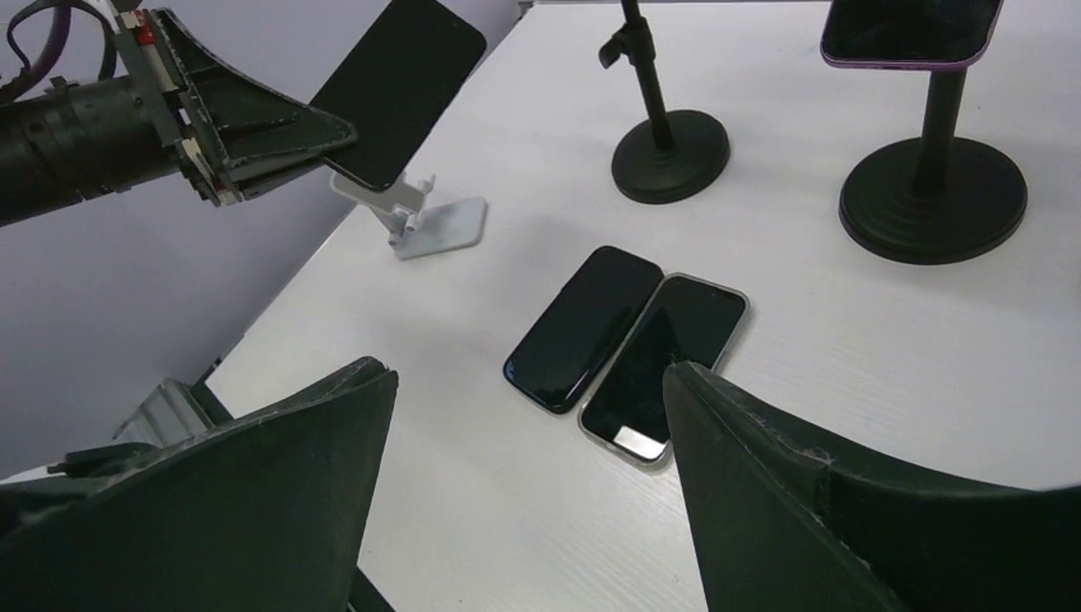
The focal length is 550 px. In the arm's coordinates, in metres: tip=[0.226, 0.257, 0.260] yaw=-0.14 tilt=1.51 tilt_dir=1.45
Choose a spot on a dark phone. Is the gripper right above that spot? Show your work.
Dark phone: pixel (910, 35)
Spot straight below the gripper: (703, 558)
Gap right in the image ~ 0.164 m
Gap up in the image ~ 0.183 m
Image right, in the arm's axes = (cos(yaw), sin(yaw)) = (cos(-0.14), sin(-0.14)) = (0.990, -0.140)
Image up, in the arm's axes = (-sin(yaw), cos(yaw)) = (0.140, 0.990)
Move = gap right * image right + gap up * image up = 0.164 * (0.990, -0.140) + 0.183 * (0.140, 0.990) = (0.188, 0.158) m
Target = tip + move = (0.226, 0.257) + (0.188, 0.158) = (0.414, 0.415) m
Distance to move = sqrt(0.188**2 + 0.158**2) = 0.246 m
Lined up (within 0.02 m)? 0.246 >= 0.02, so no
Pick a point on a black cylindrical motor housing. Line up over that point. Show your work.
Black cylindrical motor housing: pixel (80, 143)
Spot straight below the gripper: (703, 558)
Gap right in the image ~ -0.238 m
Gap up in the image ~ 0.165 m
Image right, in the arm's axes = (cos(yaw), sin(yaw)) = (cos(-0.14), sin(-0.14)) = (0.990, -0.140)
Image up, in the arm's axes = (-sin(yaw), cos(yaw)) = (0.140, 0.990)
Move = gap right * image right + gap up * image up = -0.238 * (0.990, -0.140) + 0.165 * (0.140, 0.990) = (-0.213, 0.197) m
Target = tip + move = (0.226, 0.257) + (-0.213, 0.197) = (0.013, 0.454) m
Distance to move = sqrt((-0.213)**2 + 0.197**2) = 0.290 m
Lined up to begin with (within 0.02 m)? 0.290 >= 0.02, so no
